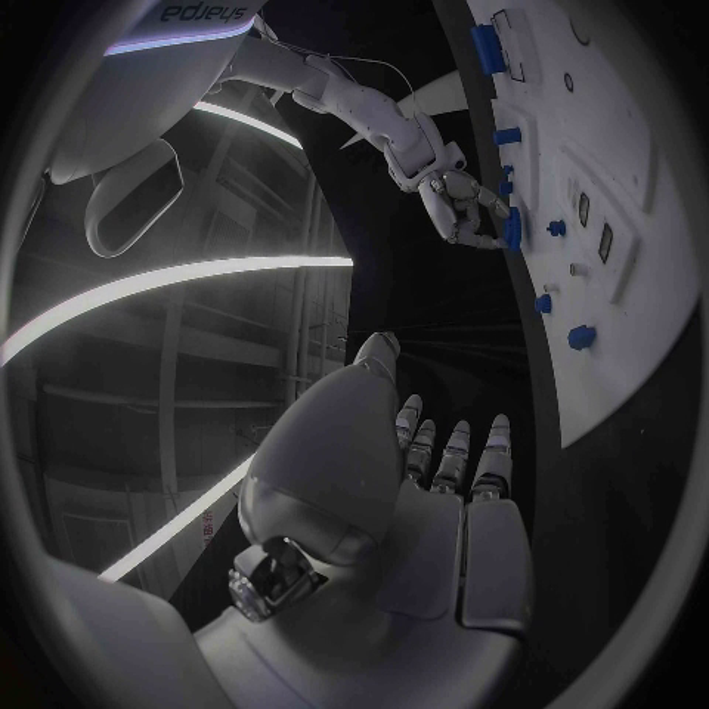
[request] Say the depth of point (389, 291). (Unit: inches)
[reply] Maybe 54.7 inches.
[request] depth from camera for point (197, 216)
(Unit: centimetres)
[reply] The depth is 156.0 centimetres.
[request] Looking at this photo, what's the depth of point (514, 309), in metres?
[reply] Maybe 0.851 metres.
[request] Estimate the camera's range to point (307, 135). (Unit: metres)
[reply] Point (307, 135) sits about 1.035 metres away.
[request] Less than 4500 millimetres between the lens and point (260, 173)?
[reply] Yes
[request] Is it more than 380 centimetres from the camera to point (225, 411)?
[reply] No
